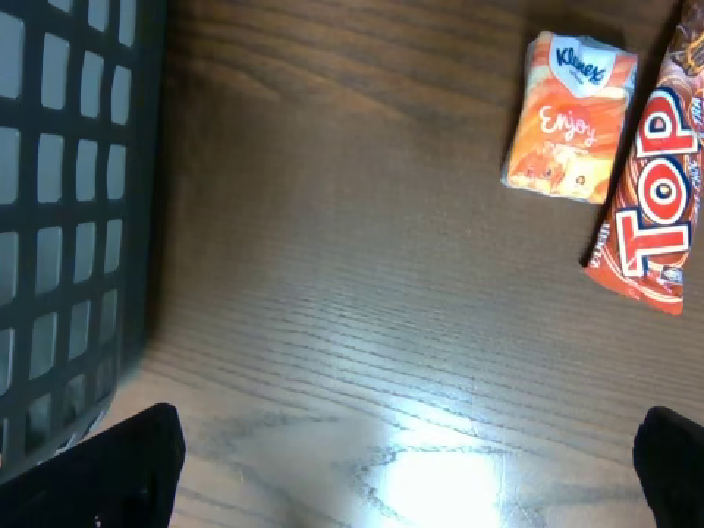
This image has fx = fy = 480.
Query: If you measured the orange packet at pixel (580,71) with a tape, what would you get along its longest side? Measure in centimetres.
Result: 7.6
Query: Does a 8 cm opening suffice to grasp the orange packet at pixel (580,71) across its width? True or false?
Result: True.
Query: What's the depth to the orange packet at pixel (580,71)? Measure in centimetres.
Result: 22.3
